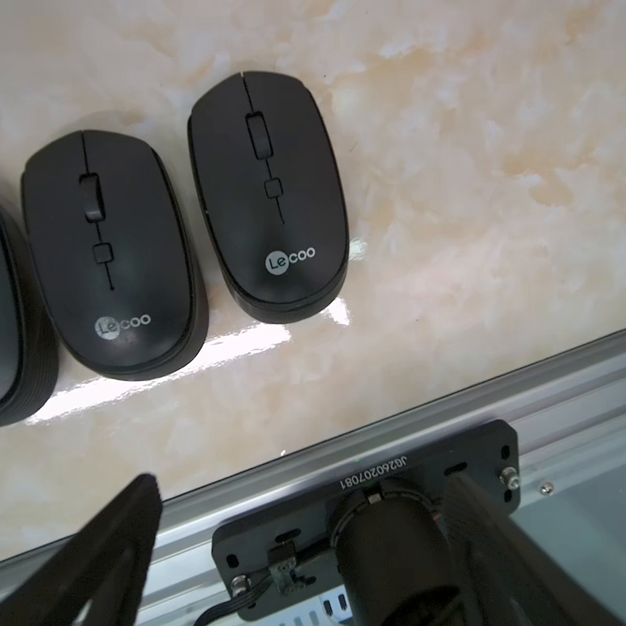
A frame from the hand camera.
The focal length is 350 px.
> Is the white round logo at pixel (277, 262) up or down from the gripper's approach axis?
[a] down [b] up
[b] up
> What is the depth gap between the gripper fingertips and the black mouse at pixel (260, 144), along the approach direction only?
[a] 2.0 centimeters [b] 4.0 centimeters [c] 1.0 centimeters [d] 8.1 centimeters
[d] 8.1 centimeters
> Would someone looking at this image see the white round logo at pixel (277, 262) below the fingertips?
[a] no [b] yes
[a] no
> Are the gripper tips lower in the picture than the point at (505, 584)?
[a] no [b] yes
[a] no
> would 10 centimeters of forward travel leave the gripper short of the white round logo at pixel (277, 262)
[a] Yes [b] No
[b] No
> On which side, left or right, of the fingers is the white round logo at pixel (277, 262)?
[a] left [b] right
[a] left
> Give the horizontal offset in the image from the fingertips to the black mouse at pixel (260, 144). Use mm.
18 millimeters to the left.
